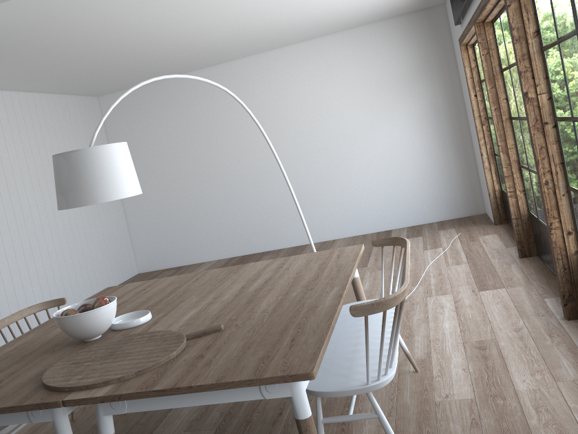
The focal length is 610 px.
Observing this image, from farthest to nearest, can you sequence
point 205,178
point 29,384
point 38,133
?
point 205,178, point 38,133, point 29,384

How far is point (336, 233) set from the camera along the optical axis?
8.82 metres

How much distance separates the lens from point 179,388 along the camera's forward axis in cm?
207

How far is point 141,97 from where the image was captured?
908 cm

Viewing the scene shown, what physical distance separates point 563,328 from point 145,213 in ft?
22.2

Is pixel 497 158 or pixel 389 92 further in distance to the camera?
pixel 389 92

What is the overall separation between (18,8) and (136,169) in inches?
203

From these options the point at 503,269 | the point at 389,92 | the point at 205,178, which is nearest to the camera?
the point at 503,269

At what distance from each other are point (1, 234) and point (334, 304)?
5.18 metres

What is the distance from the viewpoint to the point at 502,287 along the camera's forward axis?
4.98 meters

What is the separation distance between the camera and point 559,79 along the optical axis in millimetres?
3547

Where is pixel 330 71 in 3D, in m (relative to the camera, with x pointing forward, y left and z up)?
(8.47, -0.57, 2.03)

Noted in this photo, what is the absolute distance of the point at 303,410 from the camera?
2.07m

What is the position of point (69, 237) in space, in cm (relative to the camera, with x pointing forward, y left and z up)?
(787, 289, -27)

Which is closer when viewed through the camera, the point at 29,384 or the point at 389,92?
the point at 29,384

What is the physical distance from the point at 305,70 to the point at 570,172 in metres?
5.31

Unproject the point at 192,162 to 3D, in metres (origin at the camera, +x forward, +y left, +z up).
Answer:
(9.08, 1.46, 0.82)

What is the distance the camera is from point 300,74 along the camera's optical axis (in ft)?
28.1

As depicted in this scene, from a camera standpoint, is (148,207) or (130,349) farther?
(148,207)

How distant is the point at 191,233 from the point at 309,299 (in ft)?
21.6

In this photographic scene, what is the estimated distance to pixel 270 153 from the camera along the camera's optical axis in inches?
347

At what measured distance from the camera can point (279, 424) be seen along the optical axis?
3.37m

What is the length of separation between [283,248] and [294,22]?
11.1 feet
